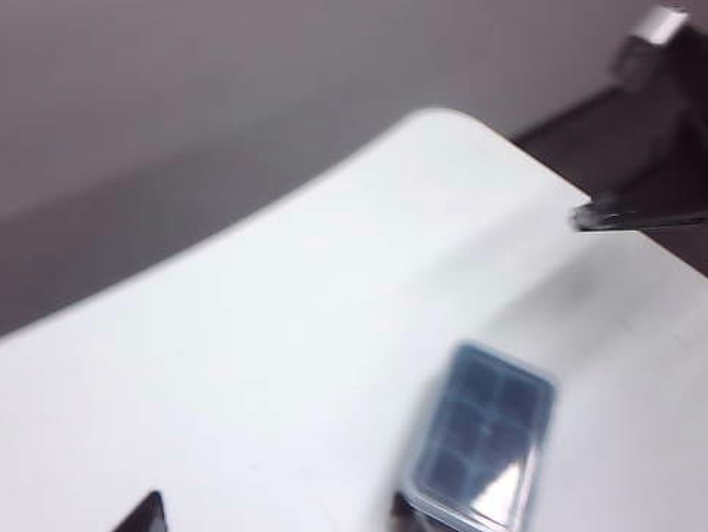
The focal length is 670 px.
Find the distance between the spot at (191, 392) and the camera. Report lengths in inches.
15.3 in, roughly.
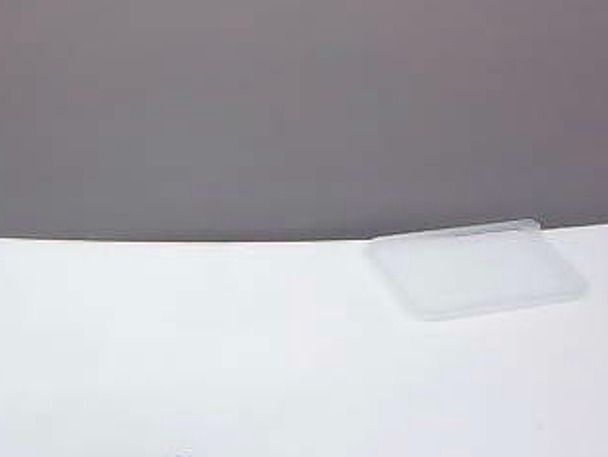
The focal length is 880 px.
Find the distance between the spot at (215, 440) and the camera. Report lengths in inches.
14.9 in, roughly.
